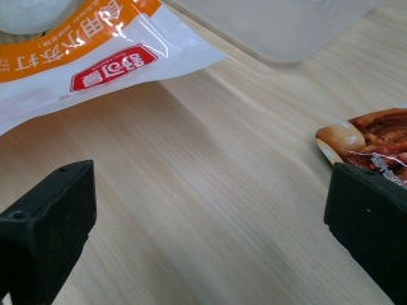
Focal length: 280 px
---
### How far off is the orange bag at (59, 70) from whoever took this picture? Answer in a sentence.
Looking through the camera, the orange bag at (59, 70) is about 15 centimetres away.

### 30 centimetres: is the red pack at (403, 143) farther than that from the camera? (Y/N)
N

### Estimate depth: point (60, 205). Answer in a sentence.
Looking through the camera, point (60, 205) is about 7 centimetres away.

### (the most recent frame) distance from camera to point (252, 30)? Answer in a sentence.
In camera coordinates, point (252, 30) has a depth of 21 centimetres.

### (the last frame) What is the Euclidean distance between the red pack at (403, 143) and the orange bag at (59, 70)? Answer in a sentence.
The real-world distance between the red pack at (403, 143) and the orange bag at (59, 70) is approximately 18 centimetres.

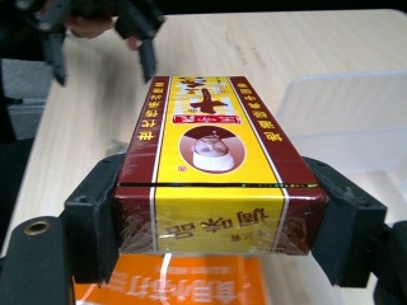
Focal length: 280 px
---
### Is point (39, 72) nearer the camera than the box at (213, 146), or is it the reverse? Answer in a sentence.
Weighing point (39, 72) against the box at (213, 146) for camera distance, the nearer is the box at (213, 146).

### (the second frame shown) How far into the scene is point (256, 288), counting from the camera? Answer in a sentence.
The range from the camera to point (256, 288) is 17 centimetres.

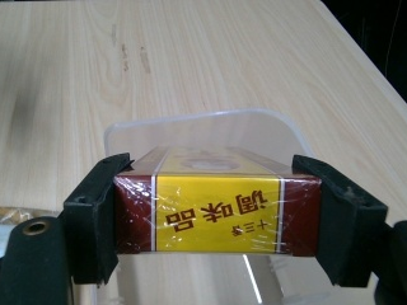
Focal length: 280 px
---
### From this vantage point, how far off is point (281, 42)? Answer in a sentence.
Point (281, 42) has a depth from the camera of 40 centimetres.

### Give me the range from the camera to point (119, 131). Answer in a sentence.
Along the camera's viewing axis, point (119, 131) is 17 centimetres out.

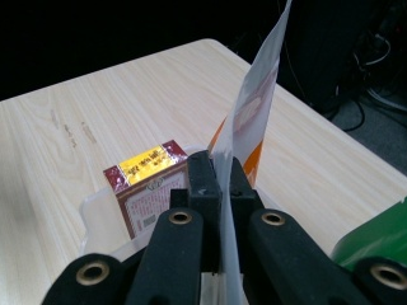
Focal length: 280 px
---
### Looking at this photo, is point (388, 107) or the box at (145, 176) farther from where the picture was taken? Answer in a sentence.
In terms of distance to the camera, between point (388, 107) and the box at (145, 176) the larger belongs to point (388, 107).

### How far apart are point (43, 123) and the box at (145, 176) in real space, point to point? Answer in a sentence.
Point (43, 123) and the box at (145, 176) are 29 centimetres apart.

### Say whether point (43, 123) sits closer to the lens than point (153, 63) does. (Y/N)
Y

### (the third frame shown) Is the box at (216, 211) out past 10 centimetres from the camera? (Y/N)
N

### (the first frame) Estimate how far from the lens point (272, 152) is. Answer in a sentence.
Point (272, 152) has a depth from the camera of 15 centimetres.

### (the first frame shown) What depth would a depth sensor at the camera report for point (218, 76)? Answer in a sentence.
From the lens, point (218, 76) is about 18 centimetres away.

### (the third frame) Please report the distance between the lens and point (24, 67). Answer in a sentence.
Seen from the camera, point (24, 67) lies at a depth of 30 centimetres.

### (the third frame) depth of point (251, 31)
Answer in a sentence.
The depth at point (251, 31) is 41 centimetres.

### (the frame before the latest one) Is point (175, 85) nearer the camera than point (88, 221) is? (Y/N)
N

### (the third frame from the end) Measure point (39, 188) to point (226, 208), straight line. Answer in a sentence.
Measured in 3D, the distance from point (39, 188) to point (226, 208) is 24 centimetres.

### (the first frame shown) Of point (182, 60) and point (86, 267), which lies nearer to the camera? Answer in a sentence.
From the camera's viewpoint, the closer of point (182, 60) and point (86, 267) is point (86, 267).

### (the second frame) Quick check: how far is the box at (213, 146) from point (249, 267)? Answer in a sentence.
Measured point to point, the box at (213, 146) and point (249, 267) are 12 centimetres apart.

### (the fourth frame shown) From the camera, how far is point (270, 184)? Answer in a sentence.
The z-distance from the camera to point (270, 184) is 34 centimetres.

